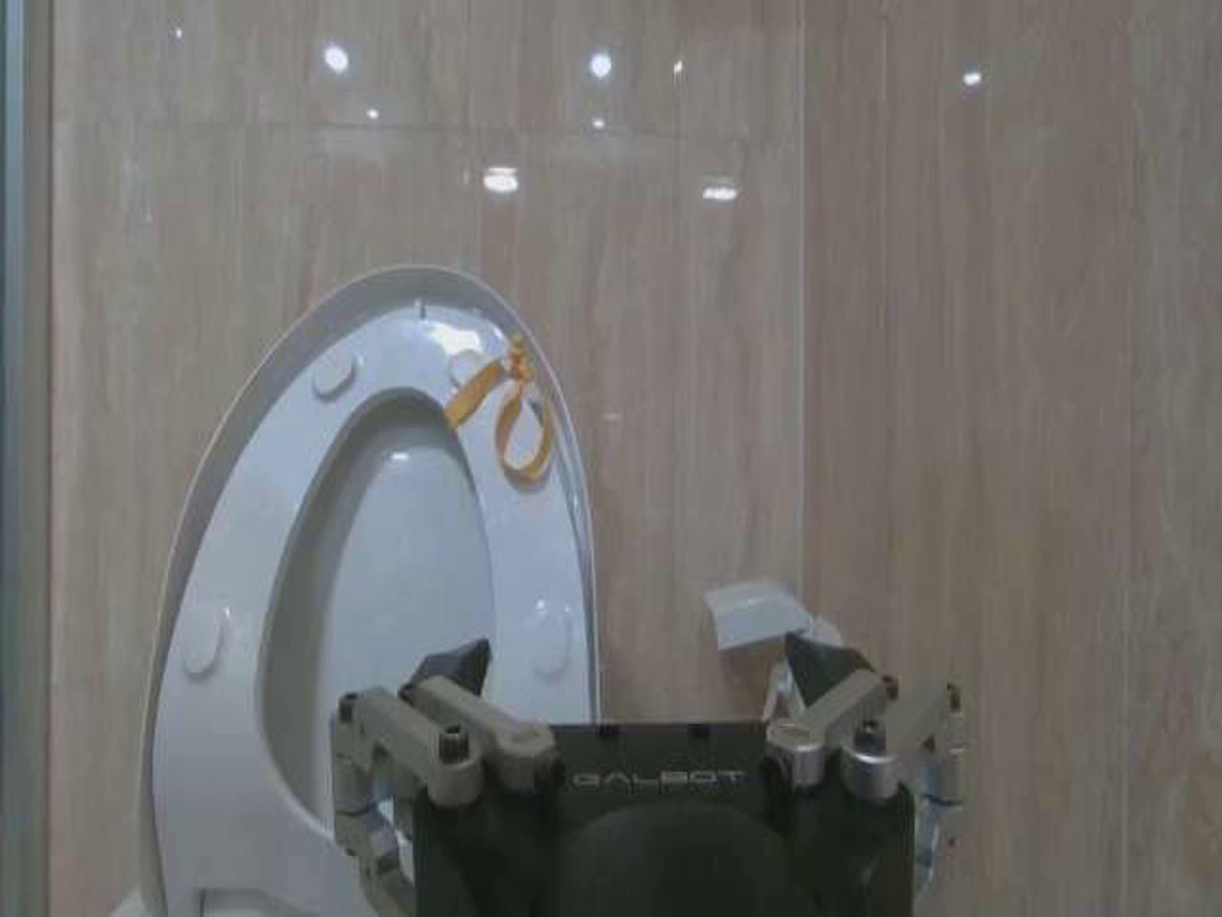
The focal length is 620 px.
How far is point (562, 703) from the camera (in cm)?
50.6
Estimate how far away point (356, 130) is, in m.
0.868
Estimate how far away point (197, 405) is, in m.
0.837
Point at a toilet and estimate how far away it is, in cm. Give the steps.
Position in the image: (363, 535)
Edges: (166, 579), (594, 620)
Apparent size = sqrt((594 - 166)**2 + (620 - 579)**2) = 430 px
Actual size ~ 38.4 cm
Depth = focal length * actual size / apparent size = 620 * 38.4 / 430 = 55.4 cm
